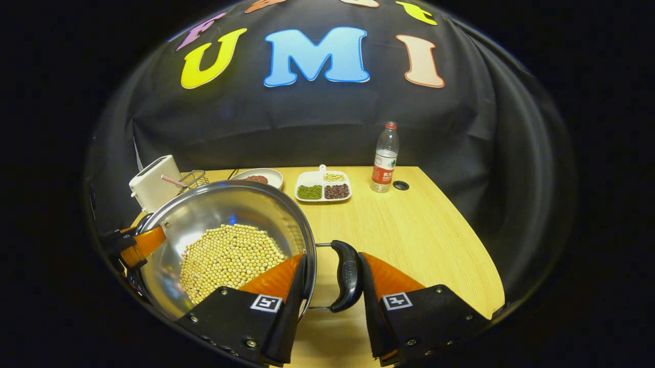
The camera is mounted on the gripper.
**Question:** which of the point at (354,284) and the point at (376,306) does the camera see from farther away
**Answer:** The point at (354,284).

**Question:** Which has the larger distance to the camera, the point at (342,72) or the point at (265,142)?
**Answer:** The point at (265,142).

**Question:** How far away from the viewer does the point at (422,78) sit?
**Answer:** About 388 millimeters.

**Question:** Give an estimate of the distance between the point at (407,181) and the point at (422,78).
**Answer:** About 444 millimeters.

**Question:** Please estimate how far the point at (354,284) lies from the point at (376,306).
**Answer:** About 36 millimeters.

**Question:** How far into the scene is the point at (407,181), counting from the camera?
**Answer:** About 515 millimeters.

